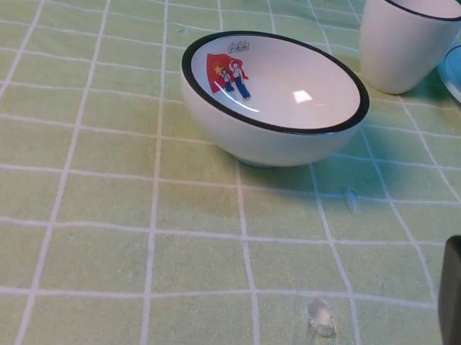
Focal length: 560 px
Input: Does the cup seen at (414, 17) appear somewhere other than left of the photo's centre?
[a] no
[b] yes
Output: b
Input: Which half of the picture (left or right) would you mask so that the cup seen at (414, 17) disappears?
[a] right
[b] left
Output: a
